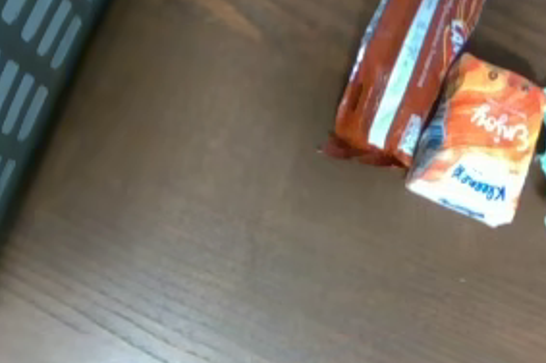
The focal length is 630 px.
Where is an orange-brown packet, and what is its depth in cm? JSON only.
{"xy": [425, 20], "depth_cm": 31.1}
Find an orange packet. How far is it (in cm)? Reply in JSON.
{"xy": [481, 136], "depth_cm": 30.5}
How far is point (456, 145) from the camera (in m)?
0.30
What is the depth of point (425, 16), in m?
0.31
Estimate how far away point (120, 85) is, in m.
0.34
